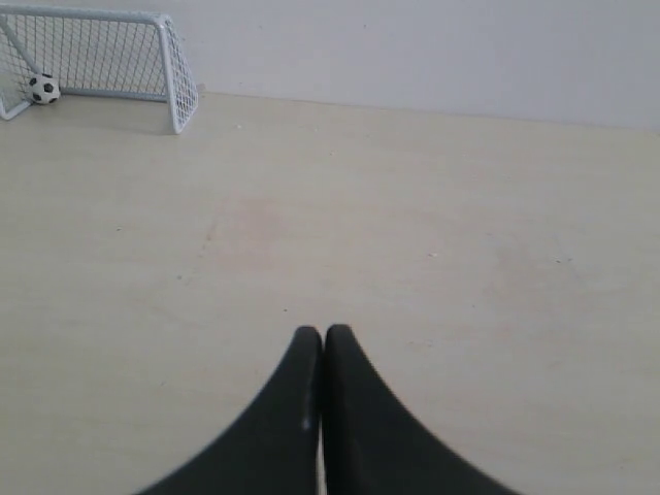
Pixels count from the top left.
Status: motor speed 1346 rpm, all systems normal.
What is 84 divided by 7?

It's 12

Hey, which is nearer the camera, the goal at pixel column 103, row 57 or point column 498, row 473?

Point column 498, row 473

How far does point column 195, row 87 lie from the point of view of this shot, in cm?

Around 64.9 cm

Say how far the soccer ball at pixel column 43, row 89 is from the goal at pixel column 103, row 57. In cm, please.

Around 8.1 cm

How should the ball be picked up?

Gently, gripping around its middle

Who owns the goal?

I can't tell from the photo who owns it.

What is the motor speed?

The motor speed is 1346 rpm.

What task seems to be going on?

Playing toy soccer

